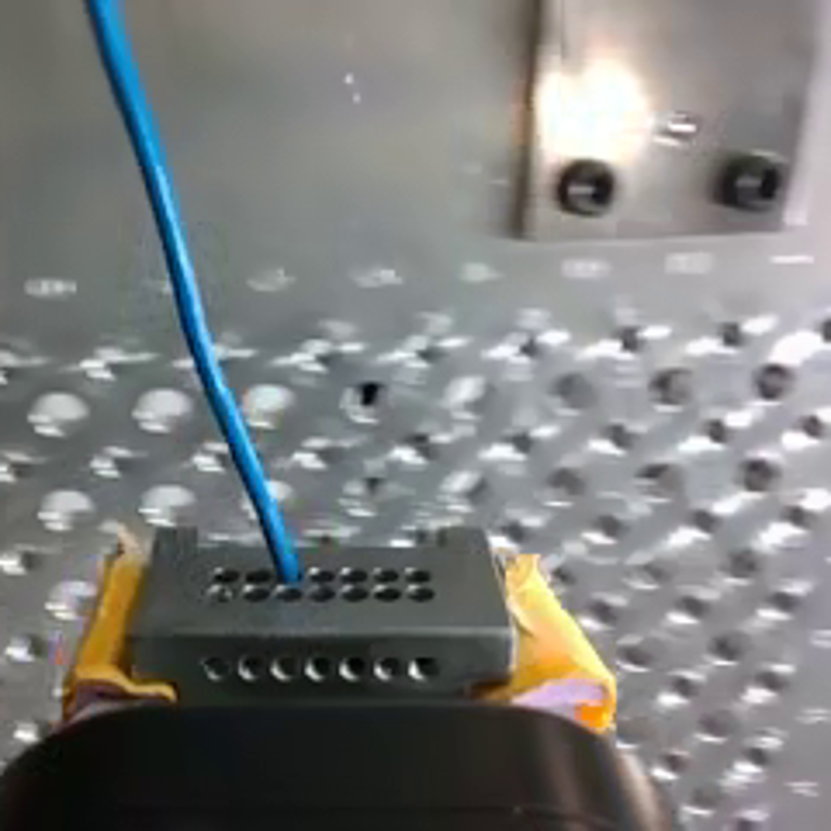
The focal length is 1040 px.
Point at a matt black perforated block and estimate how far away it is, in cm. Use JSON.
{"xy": [392, 624], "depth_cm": 10.7}
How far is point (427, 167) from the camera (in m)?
0.189
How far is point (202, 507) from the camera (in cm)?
20.8
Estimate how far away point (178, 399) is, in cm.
20.0
